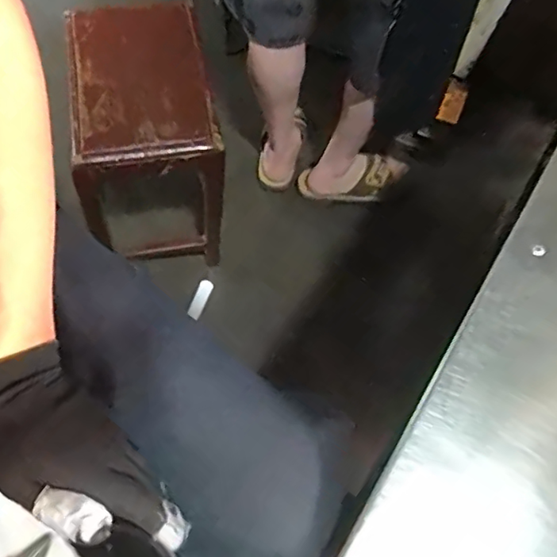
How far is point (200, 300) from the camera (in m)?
0.478
